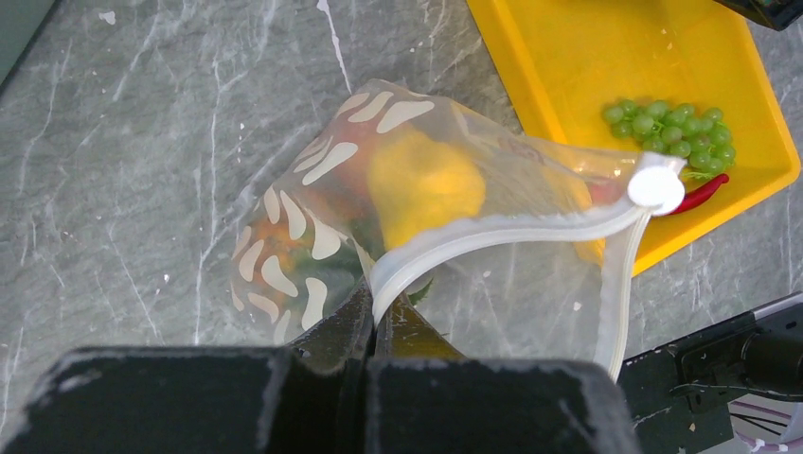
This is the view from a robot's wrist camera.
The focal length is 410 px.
<question>Fingertips to the yellow tray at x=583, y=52, what's the distance?</question>
<answer>39.9 cm</answer>
<question>Is the red chili right of the gripper or left of it?</question>
<answer>right</answer>
<question>I need the approach-axis distance from the fingertips to the red chili.</question>
<answer>21.4 cm</answer>
